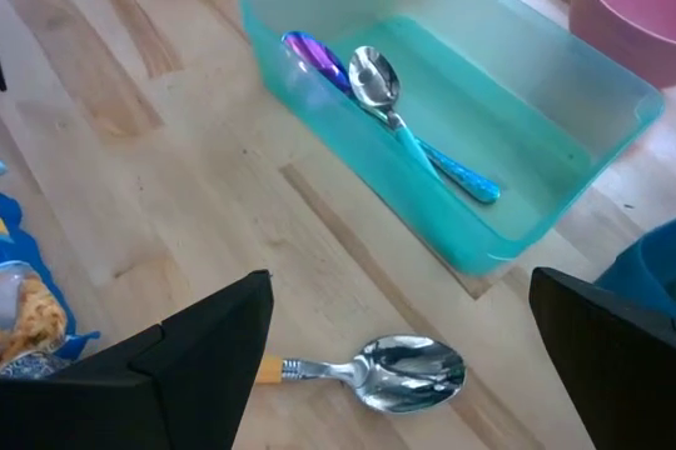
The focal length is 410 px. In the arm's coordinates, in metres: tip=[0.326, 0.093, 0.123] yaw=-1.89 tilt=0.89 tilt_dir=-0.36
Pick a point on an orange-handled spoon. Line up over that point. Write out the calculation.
Orange-handled spoon: pixel (394, 366)
Where the gripper would land: (380, 374)
Gap right in the image ≈ 0.007 m
Gap up in the image ≈ 0.003 m
Image right, in the arm's axes = (cos(yaw), sin(yaw)) = (cos(-1.89), sin(-1.89)) = (-0.314, -0.949)
Image up, in the arm's axes = (-sin(yaw), cos(yaw)) = (0.949, -0.314)
Move = gap right · image right + gap up · image up = 0.007 · (-0.314, -0.949) + 0.003 · (0.949, -0.314) = (0.001, -0.008) m
New position = tip + move = (0.326, 0.093) + (0.001, -0.008) = (0.327, 0.085) m
Distance to move = √(0.001² + (-0.008)²) = 0.008 m
Lined up before moving (within 0.02 m)? 0.008 < 0.02, so yes
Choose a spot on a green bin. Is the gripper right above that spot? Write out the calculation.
Green bin: pixel (477, 250)
Where the gripper would land: (380, 374)
Gap right in the image ≈ 0.053 m
Gap up in the image ≈ 0.064 m
Image right, in the arm's axes = (cos(yaw), sin(yaw)) = (cos(-1.89), sin(-1.89)) = (-0.314, -0.949)
Image up, in the arm's axes = (-sin(yaw), cos(yaw)) = (0.949, -0.314)
Move = gap right · image right + gap up · image up = 0.053 · (-0.314, -0.949) + 0.064 · (0.949, -0.314) = (0.044, -0.070) m
New position = tip + move = (0.326, 0.093) + (0.044, -0.070) = (0.370, 0.023) m
Distance to move = √(0.044² + (-0.070)²) = 0.083 m
Lined up (within 0.02 m)? 0.083 ≥ 0.02, so no
